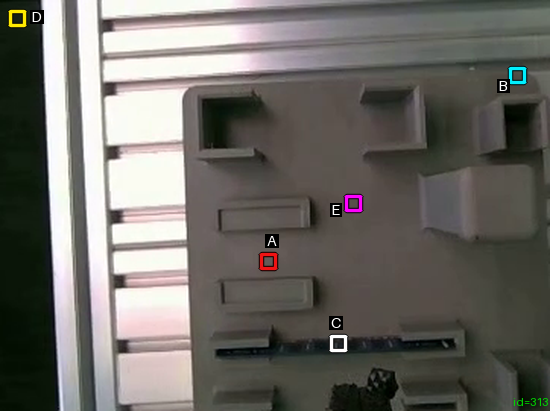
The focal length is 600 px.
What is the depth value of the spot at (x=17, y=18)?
Depth: 121.6 centimetres.
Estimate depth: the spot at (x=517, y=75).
35.7 centimetres, roughly.
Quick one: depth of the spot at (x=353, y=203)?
36.2 centimetres from the camera.
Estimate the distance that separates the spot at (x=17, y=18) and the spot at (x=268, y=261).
The distance is about 107.1 centimetres.
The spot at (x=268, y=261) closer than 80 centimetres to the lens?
yes
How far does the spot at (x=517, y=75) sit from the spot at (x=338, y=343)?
Somewhere around 19.6 centimetres.
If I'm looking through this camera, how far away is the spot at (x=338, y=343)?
The spot at (x=338, y=343) sits about 35.6 centimetres away.
